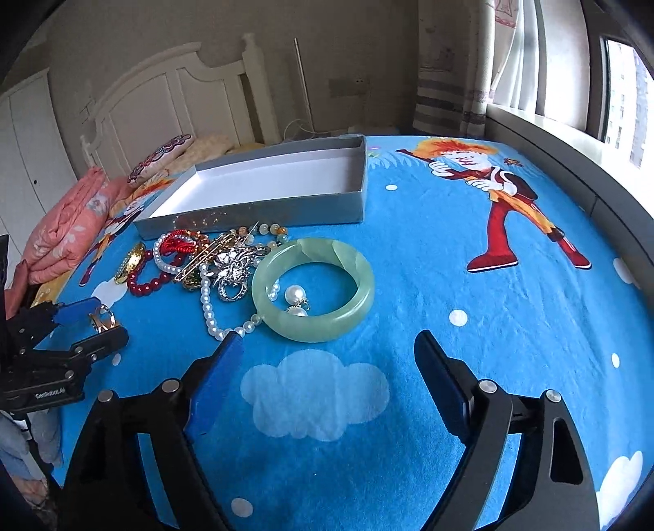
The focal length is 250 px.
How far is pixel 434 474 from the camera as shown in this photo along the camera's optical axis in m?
0.082

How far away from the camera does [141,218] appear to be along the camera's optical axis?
26.3 centimetres

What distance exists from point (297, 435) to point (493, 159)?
41.6 cm

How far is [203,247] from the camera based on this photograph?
221mm

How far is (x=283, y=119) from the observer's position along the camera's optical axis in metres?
0.977

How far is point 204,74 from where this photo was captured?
791mm

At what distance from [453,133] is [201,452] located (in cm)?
87.6

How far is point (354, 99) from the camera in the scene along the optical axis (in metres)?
0.892

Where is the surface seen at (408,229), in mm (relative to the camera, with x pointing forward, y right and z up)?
(206, 68, 34)

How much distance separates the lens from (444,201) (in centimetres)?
22.9

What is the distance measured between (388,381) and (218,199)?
0.298 meters

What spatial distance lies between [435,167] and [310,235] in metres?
0.197

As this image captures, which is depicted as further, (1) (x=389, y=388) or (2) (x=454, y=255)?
(2) (x=454, y=255)

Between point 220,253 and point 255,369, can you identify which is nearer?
point 255,369

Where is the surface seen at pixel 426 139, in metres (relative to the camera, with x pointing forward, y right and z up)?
(0.376, 0.171, 0.230)

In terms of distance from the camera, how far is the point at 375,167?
303 mm

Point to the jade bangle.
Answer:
(313, 284)
